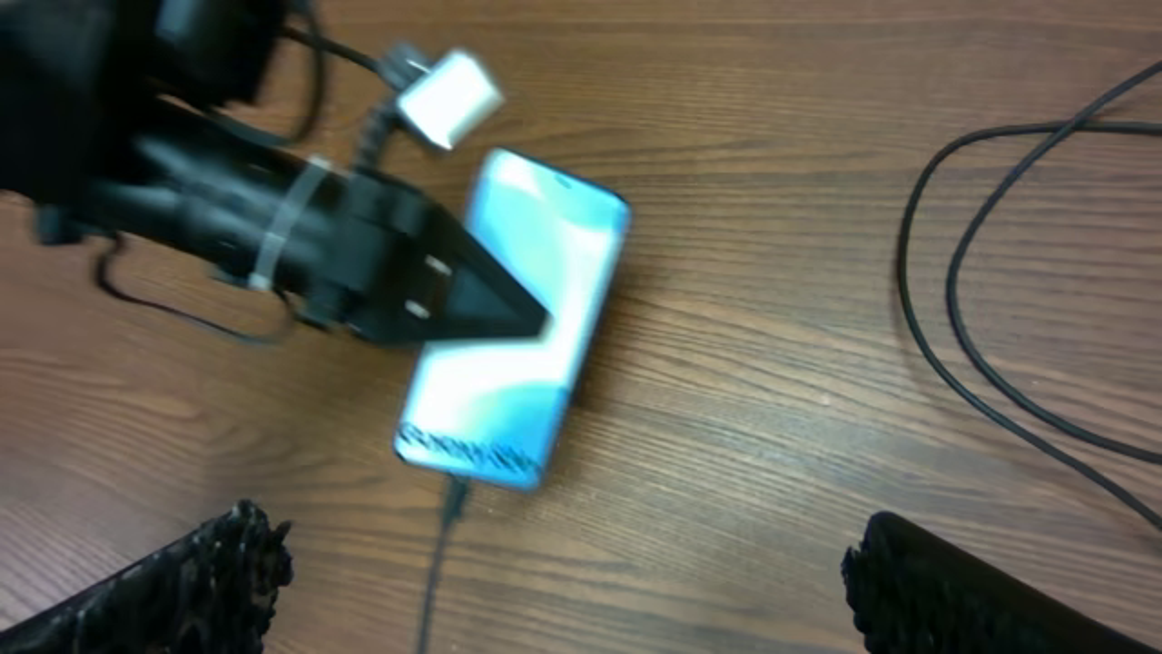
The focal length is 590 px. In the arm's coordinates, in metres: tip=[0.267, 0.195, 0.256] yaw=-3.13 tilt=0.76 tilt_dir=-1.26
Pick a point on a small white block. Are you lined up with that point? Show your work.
Small white block: pixel (447, 97)
Going straight down, the gripper lands at: (701, 512)
Error right in the picture ≈ -0.086 m
Error up in the picture ≈ 0.173 m
Picture right, in the arm's axes = (cos(yaw), sin(yaw)) = (cos(-3.13), sin(-3.13)) = (-1.000, -0.012)
Picture up, in the arm's axes = (-sin(yaw), cos(yaw)) = (0.012, -1.000)
Move = error right × picture right + error up × picture up = -0.086 × (-1.000, -0.012) + 0.173 × (0.012, -1.000) = (0.088, -0.172) m
Target = tip + move = (0.267, 0.195) + (0.088, -0.172) = (0.355, 0.023) m
Length of the move = √(0.088² + (-0.172)²) = 0.193 m
Lined up (within 0.02 m)? 0.193 ≥ 0.02, so no
